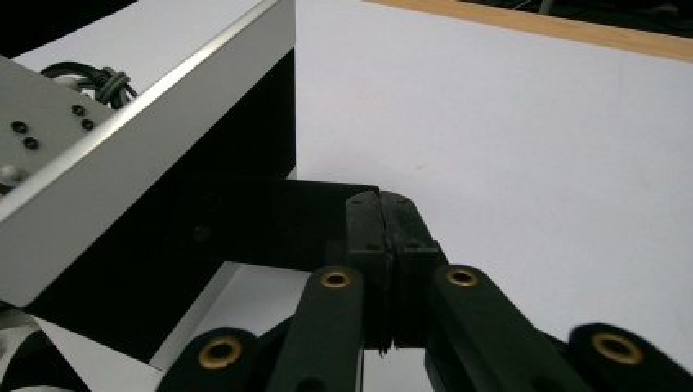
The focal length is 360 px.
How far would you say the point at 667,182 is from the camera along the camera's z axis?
26.2 centimetres

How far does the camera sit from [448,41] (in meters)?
0.417

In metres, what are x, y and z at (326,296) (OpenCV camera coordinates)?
(-0.004, 0.019, 0.065)

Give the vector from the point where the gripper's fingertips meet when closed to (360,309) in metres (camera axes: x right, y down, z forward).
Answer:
(-0.006, 0.013, -0.050)

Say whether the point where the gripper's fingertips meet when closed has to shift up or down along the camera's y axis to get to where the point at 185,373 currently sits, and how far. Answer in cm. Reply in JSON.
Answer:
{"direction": "down", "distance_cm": 2.0}

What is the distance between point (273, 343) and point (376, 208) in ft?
0.159

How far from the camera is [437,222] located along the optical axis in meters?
0.256

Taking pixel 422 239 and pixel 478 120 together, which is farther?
pixel 478 120

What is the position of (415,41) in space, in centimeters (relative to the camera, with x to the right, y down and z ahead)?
(8.4, -18.4, 42.3)

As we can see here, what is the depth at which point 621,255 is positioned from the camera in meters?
0.227

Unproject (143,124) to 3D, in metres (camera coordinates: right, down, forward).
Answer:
(-0.069, -0.024, 0.120)

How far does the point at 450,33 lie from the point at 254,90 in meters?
0.344

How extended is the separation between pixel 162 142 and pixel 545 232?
23.7cm

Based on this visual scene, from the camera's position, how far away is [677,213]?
24.3 centimetres

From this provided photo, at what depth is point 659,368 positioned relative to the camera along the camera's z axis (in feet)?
0.167

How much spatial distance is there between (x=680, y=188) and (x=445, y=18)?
1.046 feet

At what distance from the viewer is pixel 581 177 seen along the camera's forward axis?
0.271m

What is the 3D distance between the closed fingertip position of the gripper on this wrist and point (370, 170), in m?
0.186

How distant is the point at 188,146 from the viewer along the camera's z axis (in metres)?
0.144

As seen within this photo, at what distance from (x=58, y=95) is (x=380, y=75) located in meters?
0.294

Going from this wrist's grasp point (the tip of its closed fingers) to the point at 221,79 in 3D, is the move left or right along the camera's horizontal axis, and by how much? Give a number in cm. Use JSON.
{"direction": "left", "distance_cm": 6.0}

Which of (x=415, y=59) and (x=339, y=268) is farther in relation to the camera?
(x=415, y=59)

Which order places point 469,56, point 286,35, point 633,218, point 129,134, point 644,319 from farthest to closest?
1. point 469,56
2. point 633,218
3. point 644,319
4. point 286,35
5. point 129,134

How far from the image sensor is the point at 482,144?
304 millimetres

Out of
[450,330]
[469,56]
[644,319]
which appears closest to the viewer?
[450,330]

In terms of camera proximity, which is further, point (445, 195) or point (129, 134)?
point (445, 195)

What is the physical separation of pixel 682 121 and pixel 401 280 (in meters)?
0.364
